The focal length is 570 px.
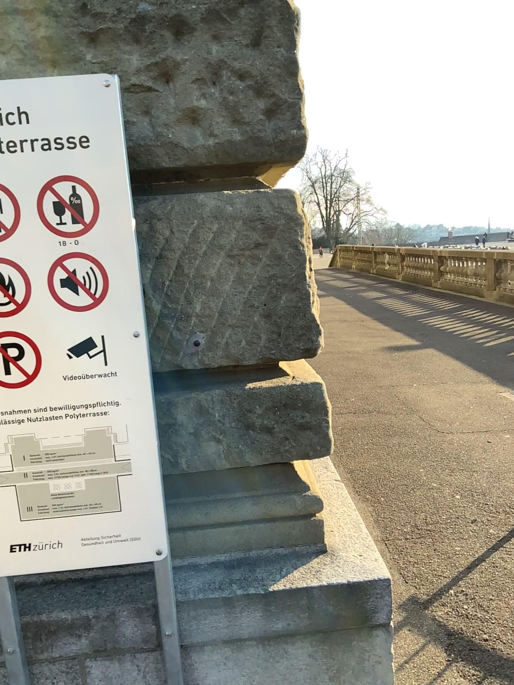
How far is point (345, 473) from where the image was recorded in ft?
12.4

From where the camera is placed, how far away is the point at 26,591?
136 centimetres

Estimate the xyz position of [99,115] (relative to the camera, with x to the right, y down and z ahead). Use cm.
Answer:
(-34, -47, 122)

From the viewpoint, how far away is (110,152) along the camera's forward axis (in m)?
1.20

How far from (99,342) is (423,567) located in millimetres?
2181

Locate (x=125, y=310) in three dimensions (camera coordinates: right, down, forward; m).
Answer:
(-0.29, -0.05, 1.25)

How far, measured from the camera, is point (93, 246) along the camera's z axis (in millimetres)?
1229

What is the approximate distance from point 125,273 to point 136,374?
0.23 metres

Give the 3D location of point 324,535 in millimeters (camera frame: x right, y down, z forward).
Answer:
(202, 593, 1685)

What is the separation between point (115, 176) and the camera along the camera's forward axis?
1203 mm

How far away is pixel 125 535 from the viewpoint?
4.47 ft

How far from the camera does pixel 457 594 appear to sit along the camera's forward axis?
2525mm

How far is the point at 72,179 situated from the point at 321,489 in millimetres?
1187

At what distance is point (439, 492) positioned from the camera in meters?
3.51

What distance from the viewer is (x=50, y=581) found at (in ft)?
4.45

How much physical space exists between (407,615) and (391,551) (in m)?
0.51
